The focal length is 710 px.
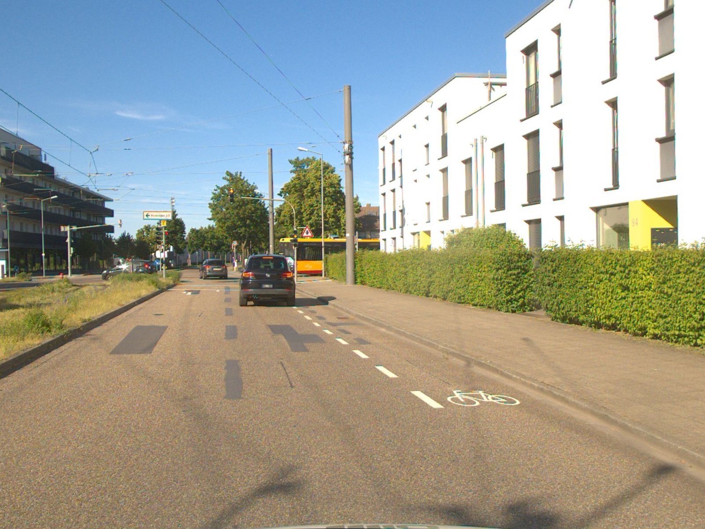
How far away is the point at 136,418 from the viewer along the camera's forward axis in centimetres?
678

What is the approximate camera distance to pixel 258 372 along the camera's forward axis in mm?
9591

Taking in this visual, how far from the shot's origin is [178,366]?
9.96 meters

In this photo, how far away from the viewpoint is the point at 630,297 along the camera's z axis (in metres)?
12.5

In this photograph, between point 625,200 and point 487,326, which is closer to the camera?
point 487,326

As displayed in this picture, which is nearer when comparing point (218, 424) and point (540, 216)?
point (218, 424)

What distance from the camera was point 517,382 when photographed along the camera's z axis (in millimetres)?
8881

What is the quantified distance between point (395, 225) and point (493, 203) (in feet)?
55.5

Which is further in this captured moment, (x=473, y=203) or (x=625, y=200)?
(x=473, y=203)

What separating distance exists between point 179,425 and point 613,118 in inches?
658

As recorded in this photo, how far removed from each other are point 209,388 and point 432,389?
8.60 feet

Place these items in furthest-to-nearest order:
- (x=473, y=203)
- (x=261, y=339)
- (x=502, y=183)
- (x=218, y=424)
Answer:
1. (x=473, y=203)
2. (x=502, y=183)
3. (x=261, y=339)
4. (x=218, y=424)

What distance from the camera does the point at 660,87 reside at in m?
17.4

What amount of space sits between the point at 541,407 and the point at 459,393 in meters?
1.00

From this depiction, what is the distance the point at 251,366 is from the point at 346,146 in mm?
27505

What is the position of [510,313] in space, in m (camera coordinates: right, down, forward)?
(3.66, 1.08, 16.50)

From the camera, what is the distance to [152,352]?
11.5 metres

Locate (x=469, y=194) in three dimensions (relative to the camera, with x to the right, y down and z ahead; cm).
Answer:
(515, -294, 3151)

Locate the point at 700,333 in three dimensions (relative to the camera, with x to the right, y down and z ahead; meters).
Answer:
(5.34, 1.01, 10.99)

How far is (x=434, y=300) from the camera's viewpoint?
2148cm

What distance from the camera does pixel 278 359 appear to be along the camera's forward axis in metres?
10.9

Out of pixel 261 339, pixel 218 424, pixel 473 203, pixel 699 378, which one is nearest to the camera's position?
pixel 218 424

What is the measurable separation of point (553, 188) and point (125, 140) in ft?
73.1
